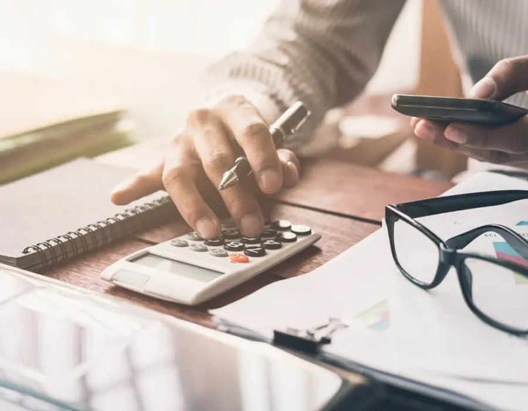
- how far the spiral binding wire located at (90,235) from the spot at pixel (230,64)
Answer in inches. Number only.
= 11.5
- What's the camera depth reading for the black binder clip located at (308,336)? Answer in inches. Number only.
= 20.5
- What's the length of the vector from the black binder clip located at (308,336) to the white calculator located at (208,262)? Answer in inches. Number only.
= 4.0
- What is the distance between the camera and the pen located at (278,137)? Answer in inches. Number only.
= 28.5
